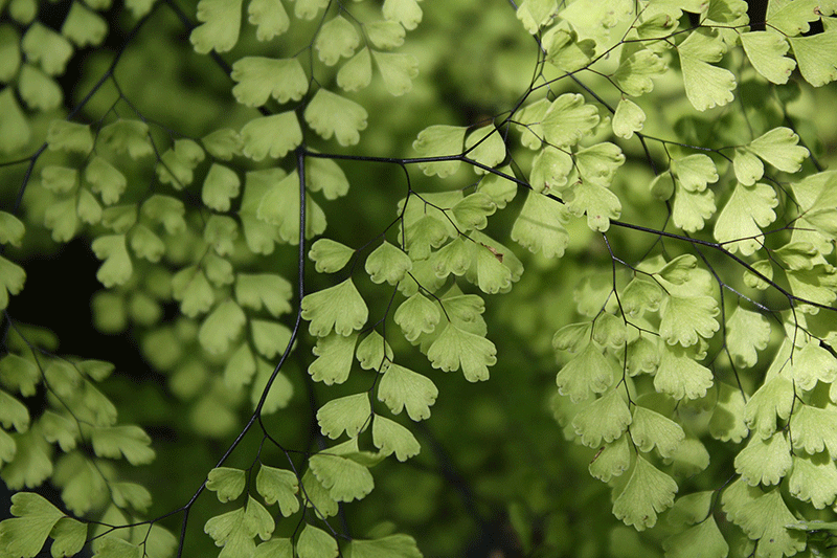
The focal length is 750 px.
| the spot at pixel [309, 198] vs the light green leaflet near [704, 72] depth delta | 1.0 inches |
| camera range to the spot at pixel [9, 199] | 7.8 inches |
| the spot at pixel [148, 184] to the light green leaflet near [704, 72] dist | 5.5 inches |
